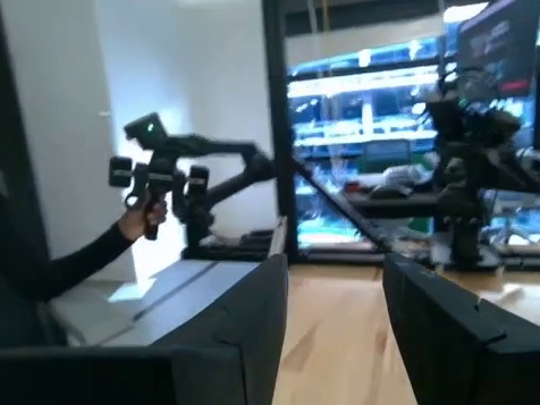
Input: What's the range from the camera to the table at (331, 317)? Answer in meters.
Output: 0.563 m
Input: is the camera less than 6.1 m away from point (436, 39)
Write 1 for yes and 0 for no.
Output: 1
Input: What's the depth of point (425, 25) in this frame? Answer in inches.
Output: 117.8 in
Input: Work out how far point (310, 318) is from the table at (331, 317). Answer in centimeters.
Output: 3.3 cm
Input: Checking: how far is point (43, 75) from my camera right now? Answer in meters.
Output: 2.490 m
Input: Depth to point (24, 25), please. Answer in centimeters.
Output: 242.2 cm
